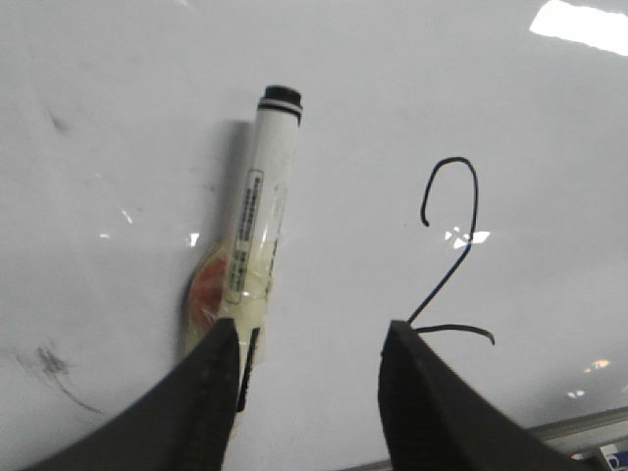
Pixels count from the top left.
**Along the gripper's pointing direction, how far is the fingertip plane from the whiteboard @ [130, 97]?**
Approximately 6.8cm.

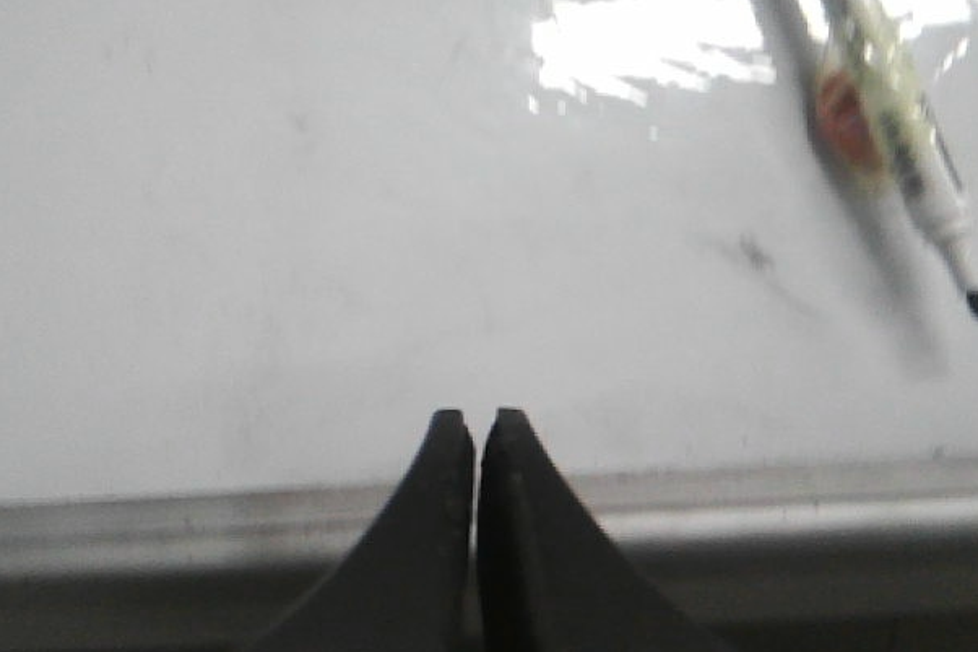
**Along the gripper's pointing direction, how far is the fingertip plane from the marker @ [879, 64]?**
Approximately 12.9cm.

